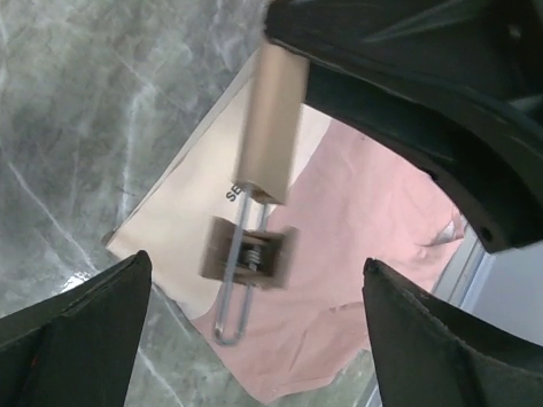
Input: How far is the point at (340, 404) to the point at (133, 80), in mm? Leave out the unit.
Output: 308
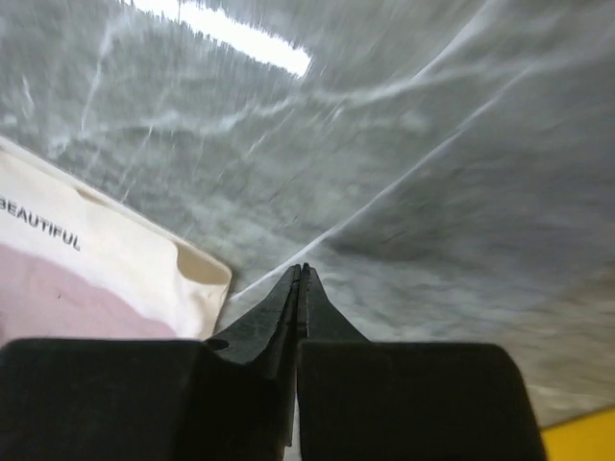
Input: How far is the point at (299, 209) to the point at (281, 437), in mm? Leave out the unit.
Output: 95
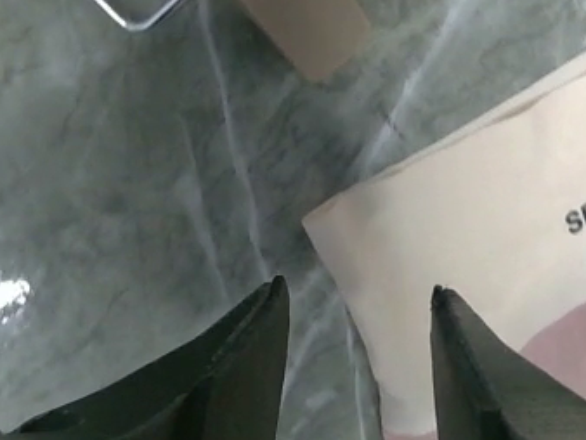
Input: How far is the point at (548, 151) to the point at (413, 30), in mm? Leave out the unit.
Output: 56
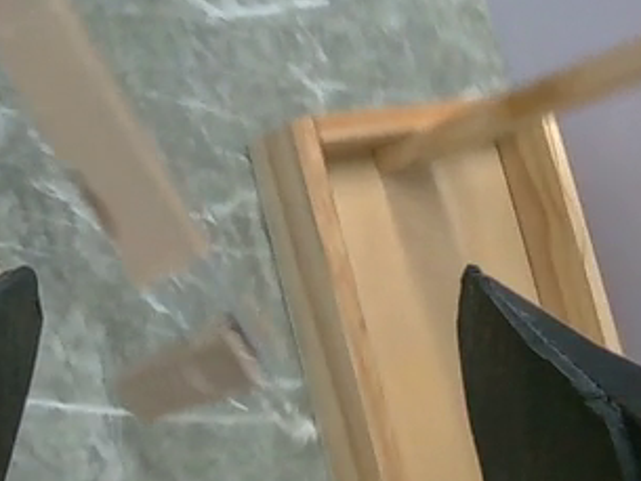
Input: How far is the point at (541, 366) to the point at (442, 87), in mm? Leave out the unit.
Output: 544
